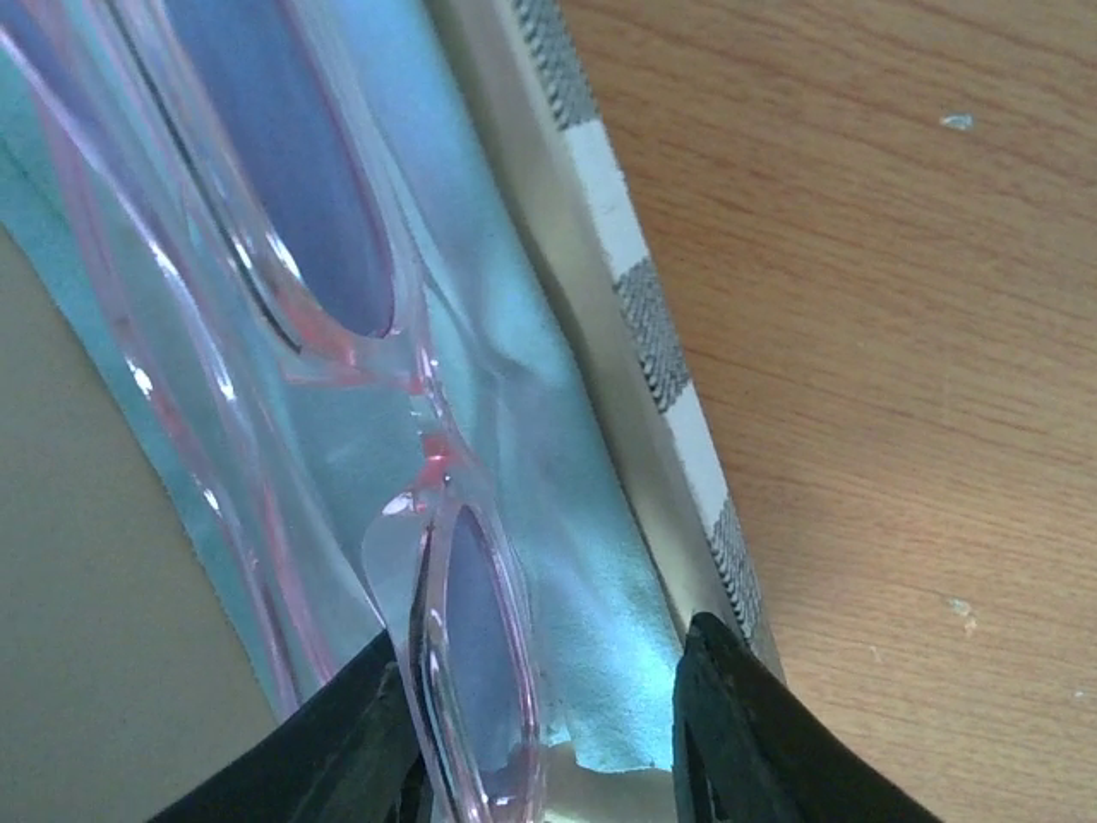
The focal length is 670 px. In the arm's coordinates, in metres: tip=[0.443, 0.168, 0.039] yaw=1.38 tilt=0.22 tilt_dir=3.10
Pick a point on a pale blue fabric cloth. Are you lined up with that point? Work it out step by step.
Pale blue fabric cloth: pixel (508, 367)
Going straight down, the gripper lands at: (562, 568)
Error right in the picture ≈ -0.008 m
Error up in the picture ≈ 0.035 m
Picture right, in the arm's axes = (cos(yaw), sin(yaw)) = (cos(1.38), sin(1.38)) = (0.190, 0.982)
Picture up, in the arm's axes = (-sin(yaw), cos(yaw)) = (-0.982, 0.190)
Move = error right · picture right + error up · picture up = -0.008 · (0.190, 0.982) + 0.035 · (-0.982, 0.190) = (-0.036, -0.001) m
New position = tip + move = (0.443, 0.168) + (-0.036, -0.001) = (0.407, 0.167) m
Length of the move = √((-0.036)² + (-0.001)²) = 0.036 m
Lined up (within 0.02 m)? 0.036 ≥ 0.02, so no
